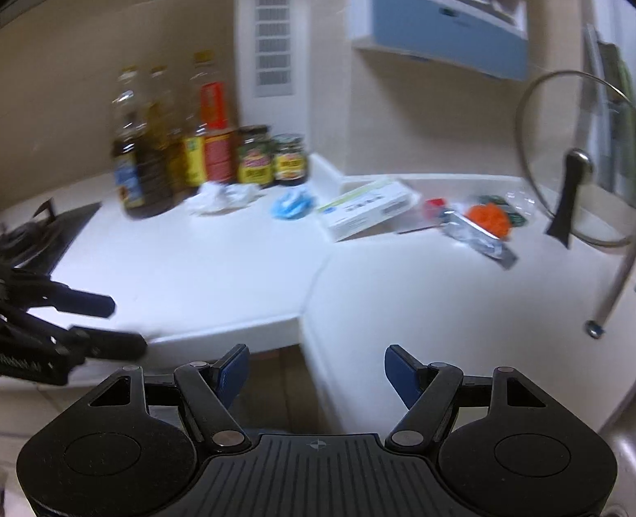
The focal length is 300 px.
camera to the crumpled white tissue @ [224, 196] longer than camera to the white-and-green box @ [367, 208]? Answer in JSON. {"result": true}
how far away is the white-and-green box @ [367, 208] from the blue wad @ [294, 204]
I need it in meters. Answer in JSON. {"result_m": 0.115}
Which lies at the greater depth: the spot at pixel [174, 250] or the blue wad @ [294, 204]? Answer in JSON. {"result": "blue wad @ [294, 204]"}
